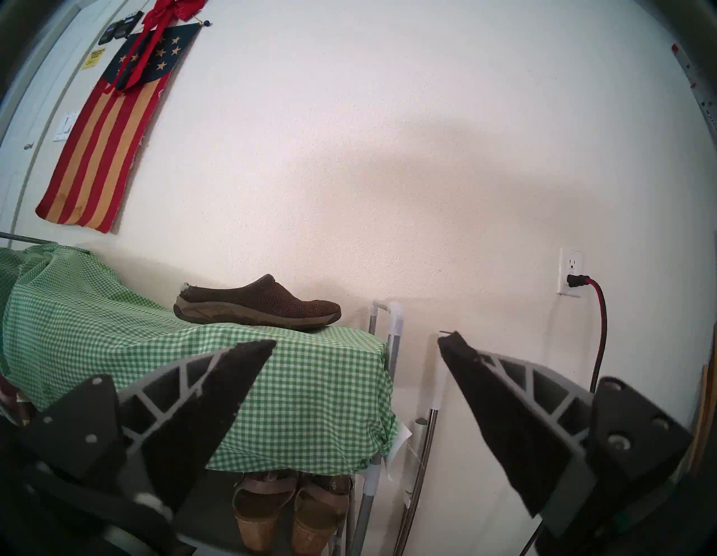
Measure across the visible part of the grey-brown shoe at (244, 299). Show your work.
True span ≈ 25.0 cm
Edge pixels: (179, 295), (338, 305)
Span in the image = √((338 - 179)² + (305 - 295)²) = 159 px
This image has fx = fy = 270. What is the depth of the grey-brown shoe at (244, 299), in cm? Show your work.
Distance = focal length · true span / span in the image = 270 · 25.0 / 159 = 42.5 cm
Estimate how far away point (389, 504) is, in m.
0.54
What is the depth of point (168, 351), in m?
0.24
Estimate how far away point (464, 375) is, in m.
0.10
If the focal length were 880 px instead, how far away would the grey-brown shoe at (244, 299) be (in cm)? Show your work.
Distance = focal length · true span / span in the image = 880 · 25.0 / 159 = 138.4 cm
